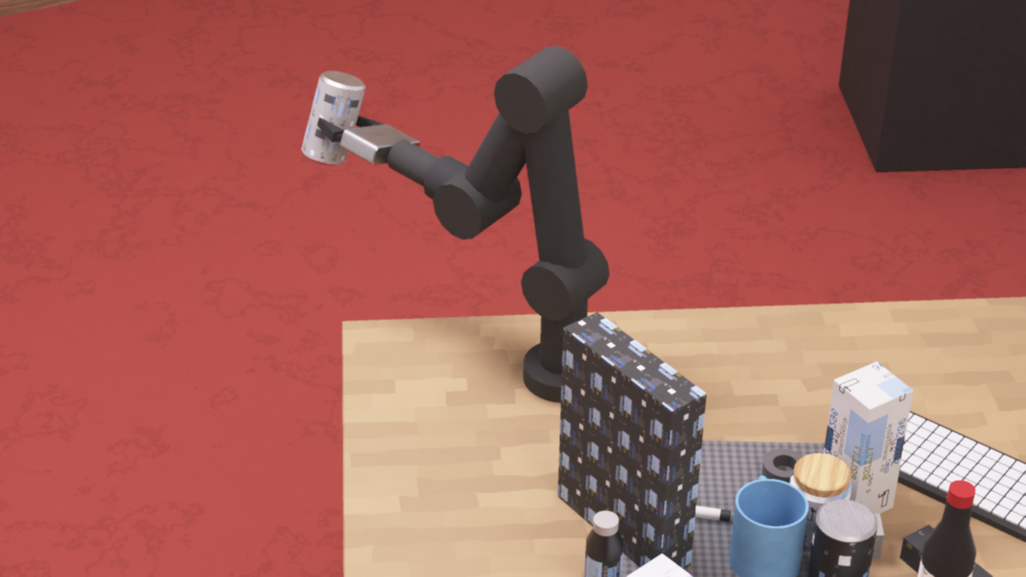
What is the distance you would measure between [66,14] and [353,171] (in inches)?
42.68

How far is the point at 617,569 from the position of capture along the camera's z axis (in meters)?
2.286

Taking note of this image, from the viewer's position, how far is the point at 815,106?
455.6 cm

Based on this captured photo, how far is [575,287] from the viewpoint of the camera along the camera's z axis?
250.9 centimetres

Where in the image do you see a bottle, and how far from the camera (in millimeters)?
(604,547), 2261 millimeters

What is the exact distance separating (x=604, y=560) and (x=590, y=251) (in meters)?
0.468

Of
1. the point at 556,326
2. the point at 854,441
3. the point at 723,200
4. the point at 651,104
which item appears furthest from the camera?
the point at 651,104

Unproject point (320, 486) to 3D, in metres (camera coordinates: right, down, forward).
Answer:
(-0.350, 0.359, 3.436)

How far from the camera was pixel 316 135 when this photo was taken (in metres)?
2.679

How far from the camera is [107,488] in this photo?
342.3cm

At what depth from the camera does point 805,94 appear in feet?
15.098

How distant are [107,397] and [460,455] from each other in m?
1.312

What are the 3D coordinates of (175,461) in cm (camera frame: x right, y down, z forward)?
(-62.1, 31.8, 348.6)

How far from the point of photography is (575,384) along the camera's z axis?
2.327 m

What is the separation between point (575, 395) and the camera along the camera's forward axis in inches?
91.98

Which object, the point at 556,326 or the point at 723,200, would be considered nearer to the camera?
the point at 556,326

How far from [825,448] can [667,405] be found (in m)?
0.331
